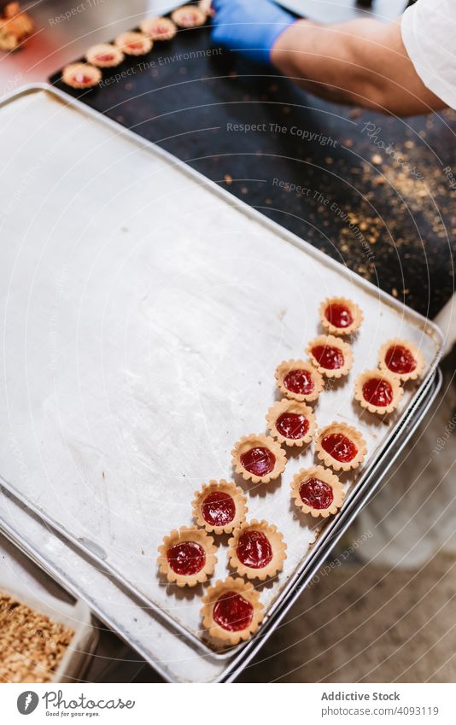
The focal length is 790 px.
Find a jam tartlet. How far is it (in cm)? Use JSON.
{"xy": [231, 610], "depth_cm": 63.6}
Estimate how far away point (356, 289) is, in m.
0.785
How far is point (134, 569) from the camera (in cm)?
64.6
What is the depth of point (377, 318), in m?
0.774
